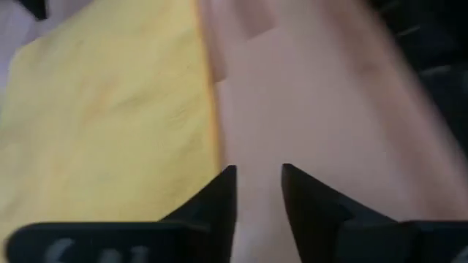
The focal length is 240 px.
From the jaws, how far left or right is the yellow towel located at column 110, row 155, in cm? left 11.6
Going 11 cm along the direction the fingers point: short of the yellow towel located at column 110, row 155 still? nope
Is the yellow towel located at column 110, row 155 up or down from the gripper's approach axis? down
